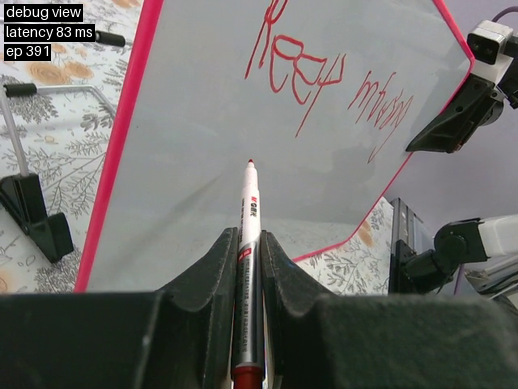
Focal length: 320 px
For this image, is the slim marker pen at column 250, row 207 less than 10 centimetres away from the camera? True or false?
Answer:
False
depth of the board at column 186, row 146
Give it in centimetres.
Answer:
17.8 centimetres
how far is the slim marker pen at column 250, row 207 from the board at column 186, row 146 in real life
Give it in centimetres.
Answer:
5.5 centimetres
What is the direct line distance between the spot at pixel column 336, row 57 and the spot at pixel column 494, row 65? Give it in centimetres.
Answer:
31.8 centimetres
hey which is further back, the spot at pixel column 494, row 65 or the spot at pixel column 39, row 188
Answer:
The spot at pixel column 494, row 65
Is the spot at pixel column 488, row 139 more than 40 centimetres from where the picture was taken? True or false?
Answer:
True
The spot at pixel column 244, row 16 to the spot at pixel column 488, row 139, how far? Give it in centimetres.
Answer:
74.6 centimetres
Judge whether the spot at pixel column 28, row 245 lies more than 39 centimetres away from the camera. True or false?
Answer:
False
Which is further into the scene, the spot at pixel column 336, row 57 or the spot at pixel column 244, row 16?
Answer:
The spot at pixel column 336, row 57
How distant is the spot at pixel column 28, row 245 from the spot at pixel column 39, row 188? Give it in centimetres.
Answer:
4.4 centimetres
